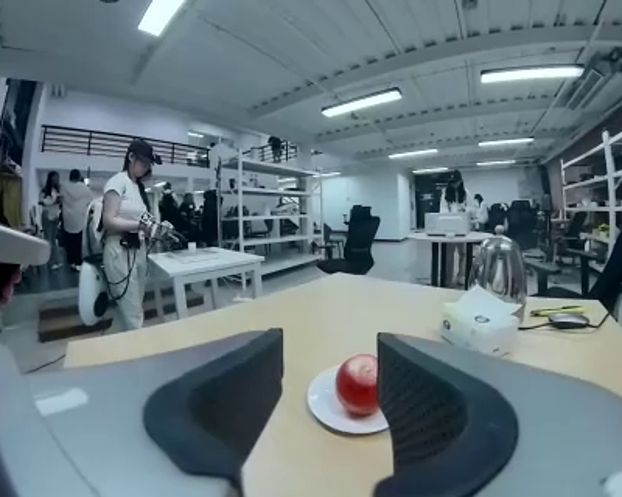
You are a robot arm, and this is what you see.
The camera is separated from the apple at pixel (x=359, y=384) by 0.9 ft.
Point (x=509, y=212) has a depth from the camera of 9.7 ft.
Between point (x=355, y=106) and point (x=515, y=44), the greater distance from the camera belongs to point (x=355, y=106).
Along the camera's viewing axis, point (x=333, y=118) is 12.9 ft out.
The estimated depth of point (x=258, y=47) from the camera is 6.3 ft.
